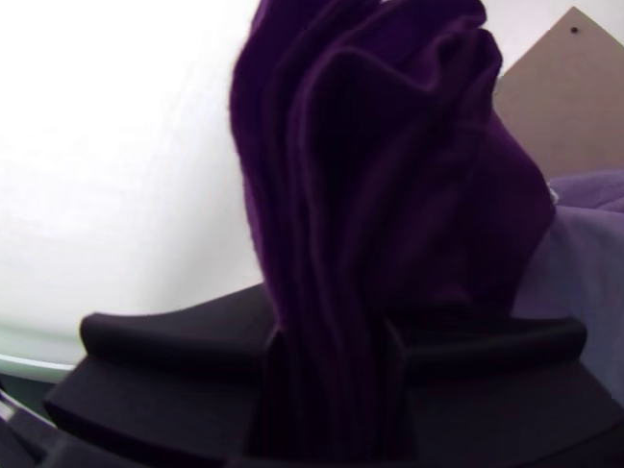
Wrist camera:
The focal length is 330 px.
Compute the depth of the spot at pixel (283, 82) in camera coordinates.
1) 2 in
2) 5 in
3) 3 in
1
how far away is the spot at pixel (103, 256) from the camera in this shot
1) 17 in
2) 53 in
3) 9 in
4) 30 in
1
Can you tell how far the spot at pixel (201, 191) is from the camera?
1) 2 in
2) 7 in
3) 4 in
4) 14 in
4
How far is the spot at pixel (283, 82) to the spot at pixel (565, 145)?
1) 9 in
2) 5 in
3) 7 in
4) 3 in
1
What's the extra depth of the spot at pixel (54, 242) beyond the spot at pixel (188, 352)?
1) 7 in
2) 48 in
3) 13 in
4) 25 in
3
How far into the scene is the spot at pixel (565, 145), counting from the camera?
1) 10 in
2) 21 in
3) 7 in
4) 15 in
3
